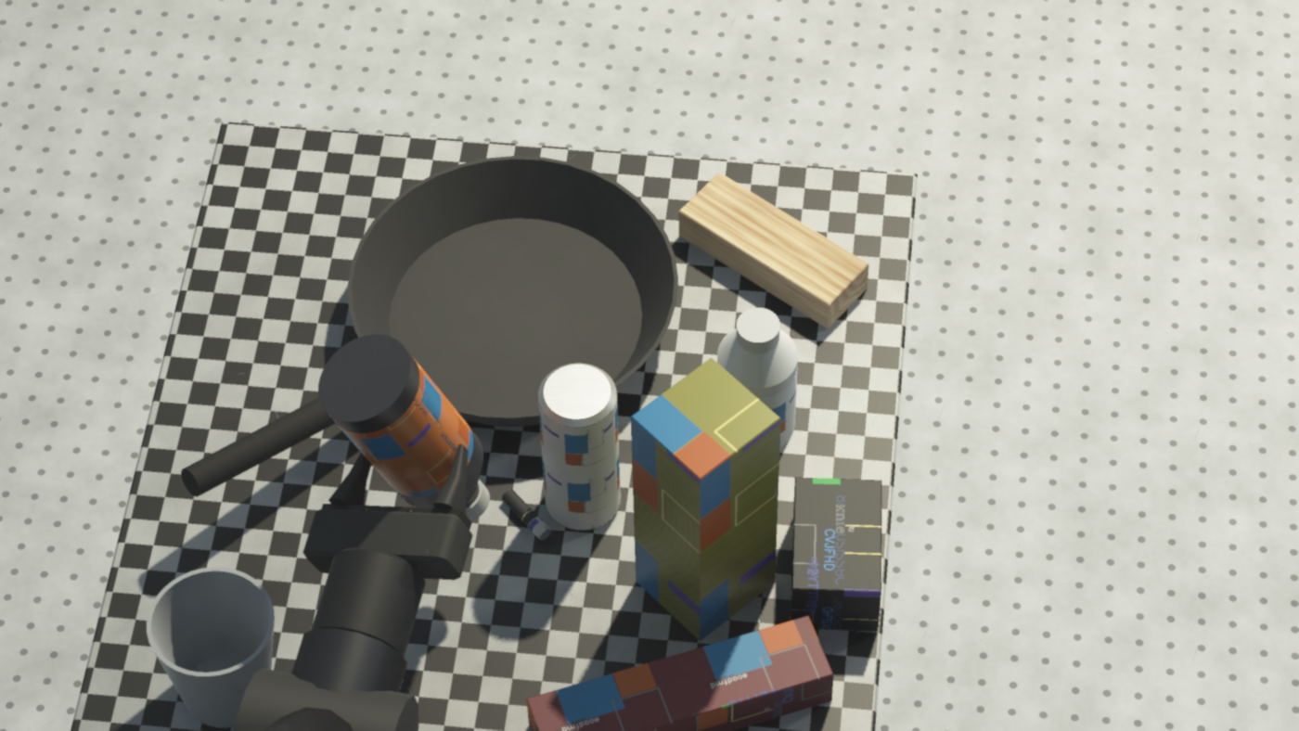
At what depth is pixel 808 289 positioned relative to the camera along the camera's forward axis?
7.531ft

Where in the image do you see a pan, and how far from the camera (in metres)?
(495, 292), 2.331 metres

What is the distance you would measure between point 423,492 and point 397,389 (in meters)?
0.099

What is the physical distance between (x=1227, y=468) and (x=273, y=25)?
111.7 centimetres

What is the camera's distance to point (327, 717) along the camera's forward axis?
1917 mm

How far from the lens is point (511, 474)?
2240mm

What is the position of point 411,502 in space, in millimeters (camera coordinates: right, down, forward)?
(-157, 90, 2079)

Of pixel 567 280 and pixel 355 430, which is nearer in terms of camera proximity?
pixel 355 430

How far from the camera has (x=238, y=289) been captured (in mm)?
2341

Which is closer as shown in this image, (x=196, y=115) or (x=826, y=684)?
(x=826, y=684)

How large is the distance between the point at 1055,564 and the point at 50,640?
938 mm

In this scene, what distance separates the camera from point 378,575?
6.534 feet

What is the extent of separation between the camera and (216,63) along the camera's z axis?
333.5 centimetres

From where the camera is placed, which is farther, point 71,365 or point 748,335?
point 71,365

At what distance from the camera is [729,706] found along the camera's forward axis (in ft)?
6.844

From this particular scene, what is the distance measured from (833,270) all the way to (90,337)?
3.510 feet

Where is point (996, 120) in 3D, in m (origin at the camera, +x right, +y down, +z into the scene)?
(0.361, -0.255, 3.274)

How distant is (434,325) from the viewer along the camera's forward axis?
2314 mm

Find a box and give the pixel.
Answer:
(699,687)
